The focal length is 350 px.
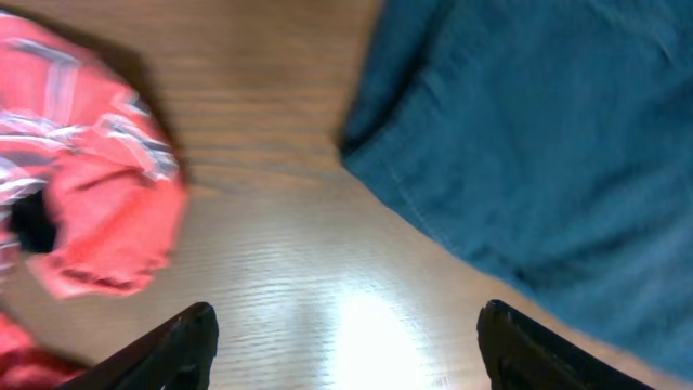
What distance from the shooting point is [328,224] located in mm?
266

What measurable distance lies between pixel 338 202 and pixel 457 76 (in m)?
0.128

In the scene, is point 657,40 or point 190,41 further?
point 657,40

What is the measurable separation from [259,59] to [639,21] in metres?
0.291

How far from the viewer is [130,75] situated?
9.19 inches

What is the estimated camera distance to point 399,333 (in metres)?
0.287

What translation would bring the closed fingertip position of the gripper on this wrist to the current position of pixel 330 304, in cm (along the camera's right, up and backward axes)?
(-1.4, -5.2, -18.1)

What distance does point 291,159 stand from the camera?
0.256 metres

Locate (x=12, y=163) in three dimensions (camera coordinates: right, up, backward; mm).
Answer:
(-187, 18, -193)

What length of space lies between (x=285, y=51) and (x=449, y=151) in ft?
0.458

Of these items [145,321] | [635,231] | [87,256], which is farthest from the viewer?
[635,231]

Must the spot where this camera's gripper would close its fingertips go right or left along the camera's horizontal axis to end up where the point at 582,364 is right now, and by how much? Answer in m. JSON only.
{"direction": "right", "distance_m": 0.044}

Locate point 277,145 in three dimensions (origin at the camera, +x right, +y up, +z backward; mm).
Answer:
(-52, 36, -253)

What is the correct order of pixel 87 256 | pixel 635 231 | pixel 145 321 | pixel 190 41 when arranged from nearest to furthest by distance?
1. pixel 87 256
2. pixel 190 41
3. pixel 145 321
4. pixel 635 231

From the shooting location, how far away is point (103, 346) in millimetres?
257

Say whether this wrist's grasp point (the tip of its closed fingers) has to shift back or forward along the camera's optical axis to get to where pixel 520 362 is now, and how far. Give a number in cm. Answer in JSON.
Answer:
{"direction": "back", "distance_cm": 2.1}

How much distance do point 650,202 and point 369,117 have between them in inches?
9.97

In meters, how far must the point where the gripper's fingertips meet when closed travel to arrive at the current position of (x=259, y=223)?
0.177

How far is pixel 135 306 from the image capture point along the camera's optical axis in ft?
0.840

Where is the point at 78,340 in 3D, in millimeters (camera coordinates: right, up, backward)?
(-198, -106, -254)

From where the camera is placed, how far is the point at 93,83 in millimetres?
195

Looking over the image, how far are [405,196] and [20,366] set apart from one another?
0.962ft

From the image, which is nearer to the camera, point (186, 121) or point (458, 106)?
point (186, 121)

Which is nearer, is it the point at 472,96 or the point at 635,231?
the point at 472,96

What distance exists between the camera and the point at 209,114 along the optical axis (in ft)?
0.800

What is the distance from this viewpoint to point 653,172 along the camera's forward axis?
29.2 cm

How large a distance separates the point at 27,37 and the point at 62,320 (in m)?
0.189
